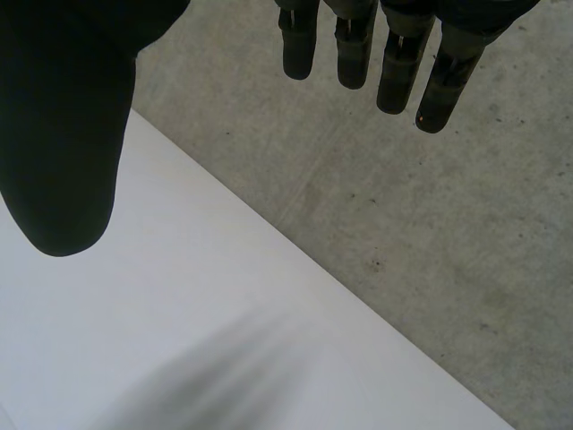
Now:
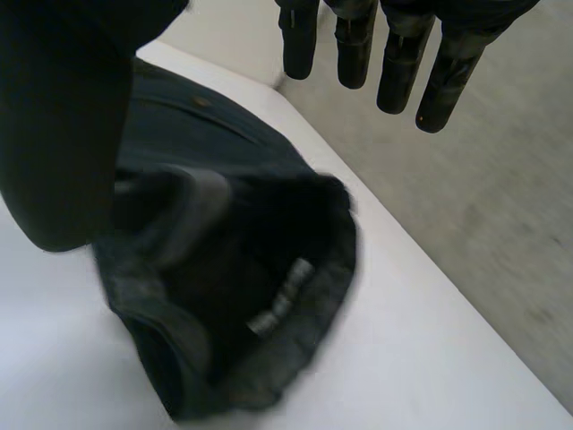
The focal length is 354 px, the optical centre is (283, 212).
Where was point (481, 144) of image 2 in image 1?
[307, 129]
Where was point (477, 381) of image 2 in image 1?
[324, 334]
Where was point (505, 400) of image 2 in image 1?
[348, 343]
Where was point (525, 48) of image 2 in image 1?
[325, 43]
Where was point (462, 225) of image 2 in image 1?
[305, 202]
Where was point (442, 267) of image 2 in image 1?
[297, 242]
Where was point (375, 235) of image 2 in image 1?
[228, 227]
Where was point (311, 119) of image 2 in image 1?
[156, 123]
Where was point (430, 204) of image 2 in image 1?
[277, 189]
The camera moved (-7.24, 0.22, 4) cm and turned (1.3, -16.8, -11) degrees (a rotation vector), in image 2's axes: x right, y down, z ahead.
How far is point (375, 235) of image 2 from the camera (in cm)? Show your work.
Match in image 1: (228, 227)
Lens distortion: small
Corrected for the turn = (228, 227) rotated by (-1.3, 16.8, 11) degrees = (329, 234)
Parallax in x = 329 − 375 = -46 px
Pixels from centre = 329 − 283 = 46 px
Depth = (focal length × move right − pixels from centre × move ahead) ÷ parallax = (354 × (-7.24) − 46 × 4) ÷ (-46) = (-2562.96 − 184) ÷ (-46) = -2746.96 ÷ (-46) = 59.7 cm
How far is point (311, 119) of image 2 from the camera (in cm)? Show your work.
Match in image 1: (156, 123)
Lens distortion: small
Corrected for the turn = (156, 123) rotated by (-1.3, 16.8, 11) degrees = (282, 124)
Parallax in x = 282 − 311 = -29 px
Pixels from centre = 282 − 283 = -1 px
Depth = (focal length × move right − pixels from centre × move ahead) ÷ parallax = (354 × (-7.24) − (-1) × 4) ÷ (-29) = (-2562.96 − (-4)) ÷ (-29) = -2558.96 ÷ (-29) = 88.2 cm
